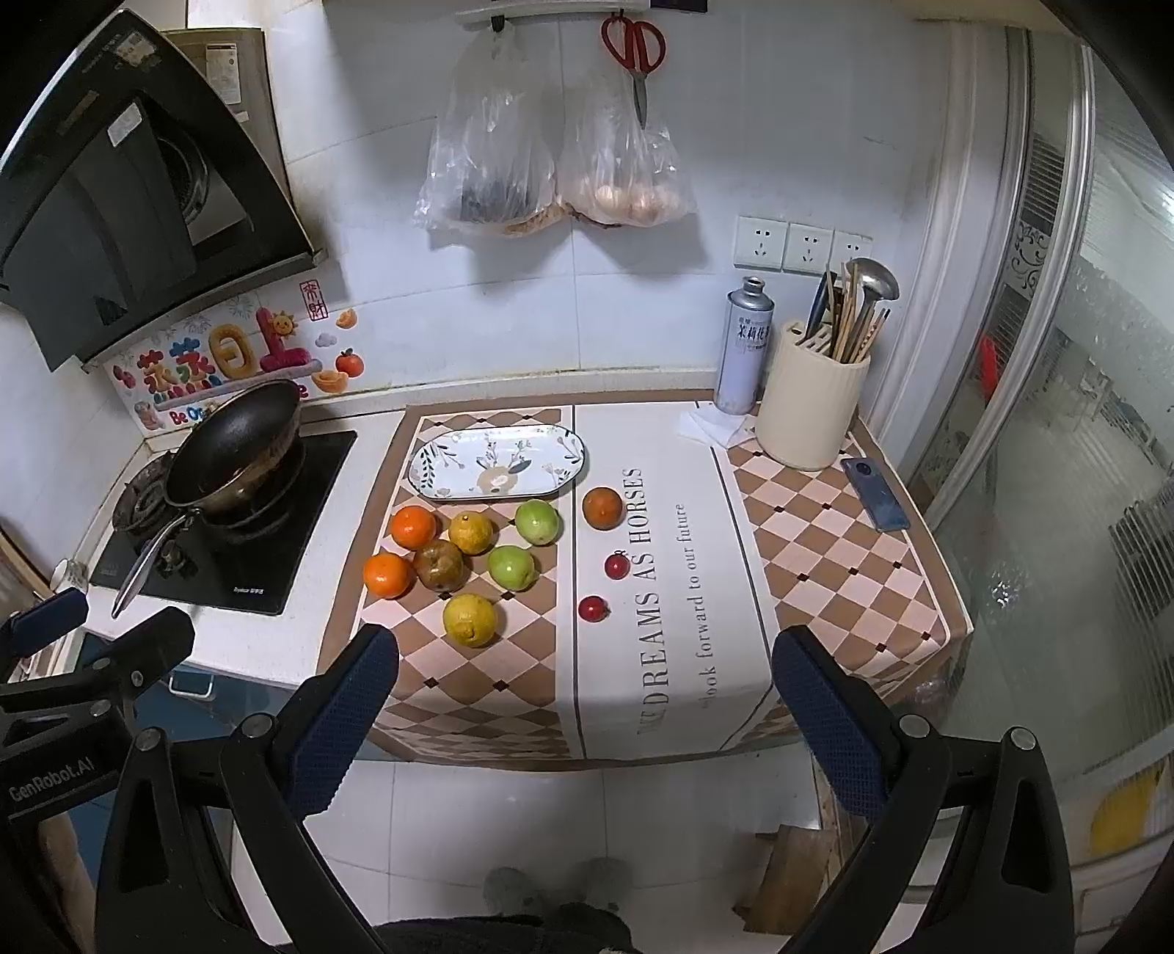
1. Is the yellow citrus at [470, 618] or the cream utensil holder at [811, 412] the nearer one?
the yellow citrus
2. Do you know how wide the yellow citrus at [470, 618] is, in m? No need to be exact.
~0.06 metres
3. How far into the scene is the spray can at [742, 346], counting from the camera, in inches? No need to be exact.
~27 inches
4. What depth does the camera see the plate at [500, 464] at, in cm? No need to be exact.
~70 centimetres
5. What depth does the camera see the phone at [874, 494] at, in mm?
~621 millimetres
